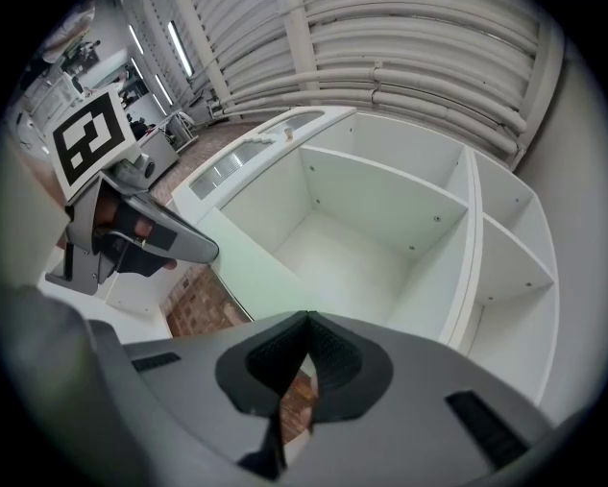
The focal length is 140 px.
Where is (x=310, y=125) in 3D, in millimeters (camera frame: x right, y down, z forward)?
(18, -340, 351)

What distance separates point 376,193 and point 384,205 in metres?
0.034

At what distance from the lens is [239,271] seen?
5.72 inches

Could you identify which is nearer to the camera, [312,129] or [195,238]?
[195,238]

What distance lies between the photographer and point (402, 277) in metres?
0.355

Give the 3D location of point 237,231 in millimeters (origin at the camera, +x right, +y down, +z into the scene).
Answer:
(-77, -13, 160)

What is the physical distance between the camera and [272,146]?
0.322 m

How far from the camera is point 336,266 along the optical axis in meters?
0.414

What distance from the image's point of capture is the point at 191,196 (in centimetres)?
30.8

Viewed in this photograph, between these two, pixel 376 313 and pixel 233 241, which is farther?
pixel 376 313

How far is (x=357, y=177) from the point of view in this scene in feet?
0.954

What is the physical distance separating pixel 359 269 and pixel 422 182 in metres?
0.269

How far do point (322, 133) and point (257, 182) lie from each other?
24.9 centimetres

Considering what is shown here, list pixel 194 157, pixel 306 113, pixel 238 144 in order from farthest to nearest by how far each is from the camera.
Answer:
pixel 194 157, pixel 306 113, pixel 238 144

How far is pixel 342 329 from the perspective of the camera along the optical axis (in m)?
0.077

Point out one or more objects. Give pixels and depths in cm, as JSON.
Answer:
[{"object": "board", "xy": [253, 271], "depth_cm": 14.1}]

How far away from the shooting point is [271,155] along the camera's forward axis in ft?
0.974

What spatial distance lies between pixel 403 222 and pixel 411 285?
14.9 centimetres
